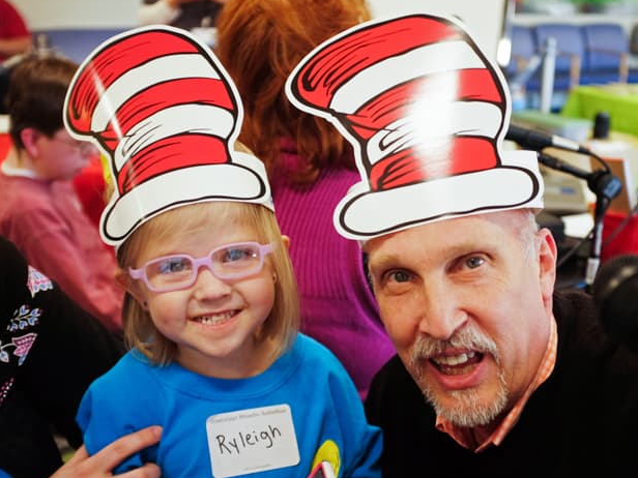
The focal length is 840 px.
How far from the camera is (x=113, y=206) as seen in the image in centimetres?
120

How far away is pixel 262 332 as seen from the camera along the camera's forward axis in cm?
127

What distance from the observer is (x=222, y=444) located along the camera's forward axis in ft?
3.89

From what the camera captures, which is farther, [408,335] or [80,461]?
[80,461]

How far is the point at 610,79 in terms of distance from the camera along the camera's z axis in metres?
8.06

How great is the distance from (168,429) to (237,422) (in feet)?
0.33

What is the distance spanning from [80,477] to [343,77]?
25.2 inches

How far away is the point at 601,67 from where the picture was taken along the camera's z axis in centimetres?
818

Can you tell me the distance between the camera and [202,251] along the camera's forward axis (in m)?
1.16

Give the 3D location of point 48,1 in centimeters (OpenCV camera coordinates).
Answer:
(-188, -165, 595)

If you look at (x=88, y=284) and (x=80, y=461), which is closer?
(x=80, y=461)

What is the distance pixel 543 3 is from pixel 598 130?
16.4ft

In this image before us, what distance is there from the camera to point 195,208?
116cm

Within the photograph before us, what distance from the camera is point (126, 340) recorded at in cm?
133

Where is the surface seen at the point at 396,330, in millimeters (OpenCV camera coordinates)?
(90, 106, 970)

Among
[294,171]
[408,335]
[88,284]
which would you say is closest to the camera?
[408,335]

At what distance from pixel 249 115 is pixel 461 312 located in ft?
2.80

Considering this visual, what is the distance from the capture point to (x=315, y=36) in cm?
157

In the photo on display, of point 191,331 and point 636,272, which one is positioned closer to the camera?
point 636,272

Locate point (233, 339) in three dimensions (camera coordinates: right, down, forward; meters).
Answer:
(-0.12, 0.14, 1.16)

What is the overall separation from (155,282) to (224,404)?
20 centimetres

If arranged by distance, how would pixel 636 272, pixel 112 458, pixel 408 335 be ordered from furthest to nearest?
1. pixel 112 458
2. pixel 408 335
3. pixel 636 272

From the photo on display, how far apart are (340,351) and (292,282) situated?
42 cm
